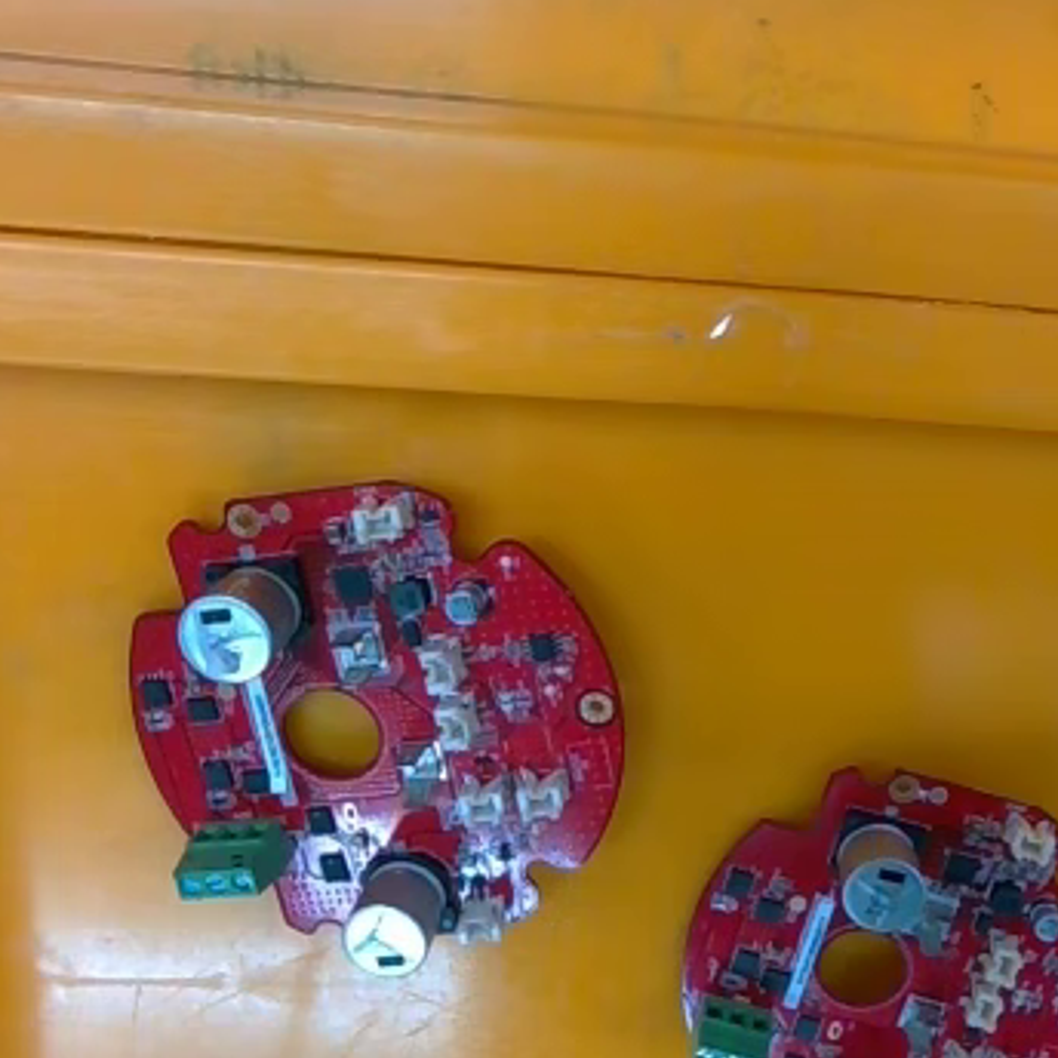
Any idea how wide the green terminal block seen at (216, 862) is? 14 mm.
